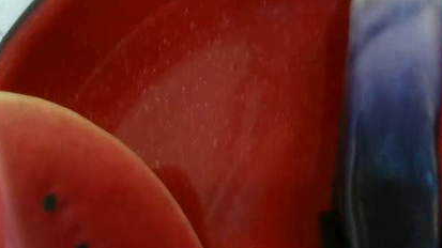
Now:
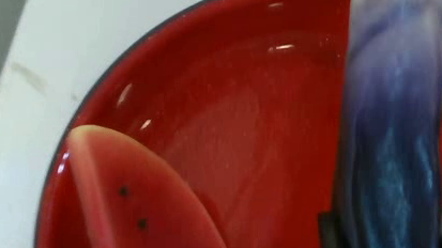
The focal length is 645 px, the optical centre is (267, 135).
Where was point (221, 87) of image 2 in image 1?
[207, 27]
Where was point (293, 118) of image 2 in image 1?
[310, 77]
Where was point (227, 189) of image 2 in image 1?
[212, 176]
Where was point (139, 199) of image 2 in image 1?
[77, 208]
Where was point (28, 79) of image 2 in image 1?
out of view
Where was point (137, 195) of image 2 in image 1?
[73, 201]
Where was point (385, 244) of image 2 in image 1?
moved
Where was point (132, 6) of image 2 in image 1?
out of view
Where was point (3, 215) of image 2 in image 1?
out of view
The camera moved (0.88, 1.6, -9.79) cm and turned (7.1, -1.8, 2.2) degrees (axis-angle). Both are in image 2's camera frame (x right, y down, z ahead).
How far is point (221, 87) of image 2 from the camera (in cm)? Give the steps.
Same point in image 1: (207, 27)
Lens distortion: small
With the camera's turn undone = (207, 27) rotated by (-7.1, 1.8, -2.2) degrees = (226, 110)
Disparity in y = 110 - 87 = 23 px
Pixels from centre = 110 - 135 = -25 px
Depth = (focal length · move down - pixels from centre · move ahead) / disparity = (645 · 1.6 - (-25) · (-9.79)) / 23 = (1032 - 244.75) / 23 = 787.25 / 23 = 34.2 cm
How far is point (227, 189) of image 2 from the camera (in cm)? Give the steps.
Same point in image 1: (212, 176)
Lens distortion: small
With the camera's turn undone = (212, 176) rotated by (-7.1, 1.8, -2.2) degrees = (235, 259)
Disparity in y = 259 - 189 = 70 px
Pixels from centre = 259 - 135 = 124 px
Depth = (focal length · move down - pixels from centre · move ahead) / disparity = (645 · 1.6 - 124 · (-9.79)) / 70 = (1032 - (-1213.96)) / 70 = 2245.96 / 70 = 32.1 cm
